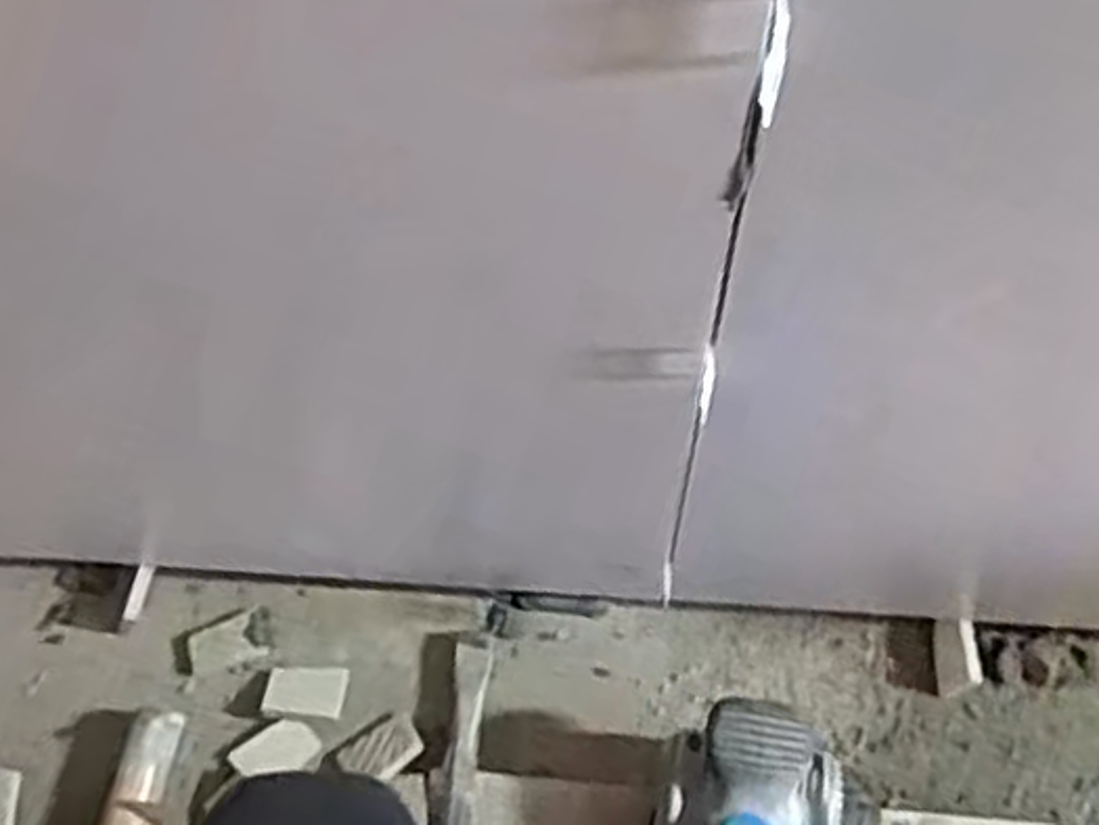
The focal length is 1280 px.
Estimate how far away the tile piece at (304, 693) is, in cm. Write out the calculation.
Opposite edges: (264, 689), (346, 693)
Actual size: about 5.4 cm
Size in pixels = sqrt((346 - 264)^2 + (693 - 689)^2) = 82 px
Distance = focal length * actual size / size in pixels = 1280 * 5.4 / 82 = 84.3 cm
